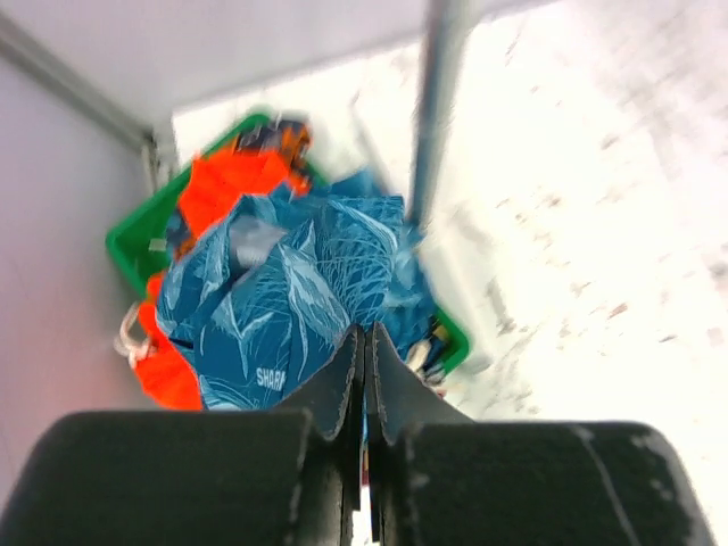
The scene depth at pixel (387, 348) is 11.6cm.
The distance from the camera to pixel (673, 374) comes out to 48.5cm.
From the lens, pixel (272, 284) is about 18.3cm away.
For pixel (32, 197) versus pixel (683, 337), the deeper object is pixel (683, 337).
Pixel (296, 300) has a depth from the camera of 18.0cm.
From the viewpoint of this photo, pixel (381, 118) is 57.4cm away.
